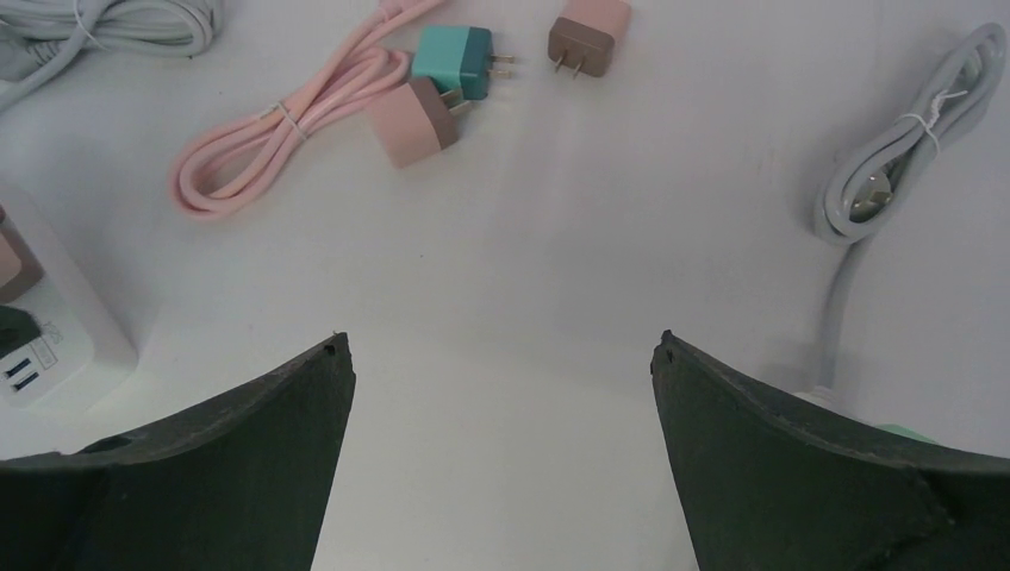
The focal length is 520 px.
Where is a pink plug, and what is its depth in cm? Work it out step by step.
Position in the image: (413, 121)
Endpoints: (404, 84), (441, 150)
Apparent size = √((441 − 404)² + (150 − 84)²) = 76 px
Physical size ≈ 4.5 cm
Distance = focal length × physical size / apparent size = 520 × 4.5 / 76 = 30.8 cm
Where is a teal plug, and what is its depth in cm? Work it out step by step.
Position in the image: (459, 61)
Endpoints: (418, 49), (512, 73)
Apparent size = √((512 − 418)² + (73 − 49)²) = 97 px
Physical size ≈ 6.2 cm
Distance = focal length × physical size / apparent size = 520 × 6.2 / 97 = 33.2 cm
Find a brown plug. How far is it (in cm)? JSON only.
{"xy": [588, 31], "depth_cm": 32.3}
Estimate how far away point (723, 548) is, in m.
0.101
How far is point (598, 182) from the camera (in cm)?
31.9
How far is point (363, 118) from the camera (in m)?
0.340
